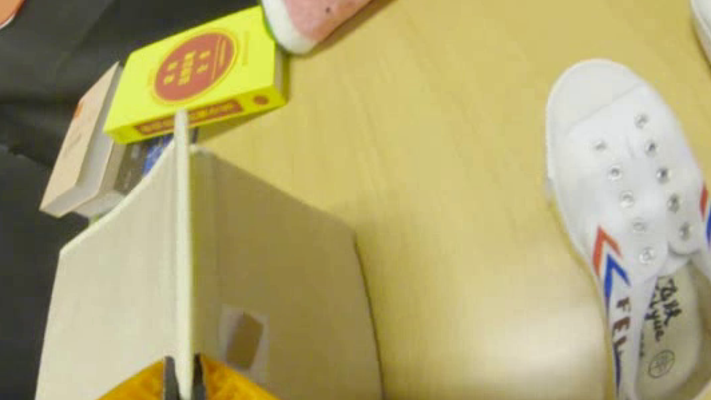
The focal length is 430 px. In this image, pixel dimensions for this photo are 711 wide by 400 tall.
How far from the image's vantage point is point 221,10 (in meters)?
0.69

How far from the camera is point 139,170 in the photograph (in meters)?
0.56

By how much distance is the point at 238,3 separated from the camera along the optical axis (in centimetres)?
69.1

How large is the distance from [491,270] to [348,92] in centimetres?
26.4

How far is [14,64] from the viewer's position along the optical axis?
0.67 m

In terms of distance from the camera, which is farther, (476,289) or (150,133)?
(150,133)

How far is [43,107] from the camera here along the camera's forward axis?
30.98 inches

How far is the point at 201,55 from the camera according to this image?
517 millimetres

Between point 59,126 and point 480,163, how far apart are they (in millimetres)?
971

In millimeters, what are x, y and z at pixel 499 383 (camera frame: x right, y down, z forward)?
(108, 135, 251)

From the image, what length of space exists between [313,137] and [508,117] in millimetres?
215

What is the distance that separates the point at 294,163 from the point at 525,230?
0.26m

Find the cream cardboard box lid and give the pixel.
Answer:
[185, 264]

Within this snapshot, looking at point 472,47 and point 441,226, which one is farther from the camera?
point 472,47

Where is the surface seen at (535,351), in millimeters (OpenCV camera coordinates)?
(128, 110, 247)

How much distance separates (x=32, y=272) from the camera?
0.80m

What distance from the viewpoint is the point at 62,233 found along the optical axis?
89.2cm

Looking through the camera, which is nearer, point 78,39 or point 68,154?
point 68,154
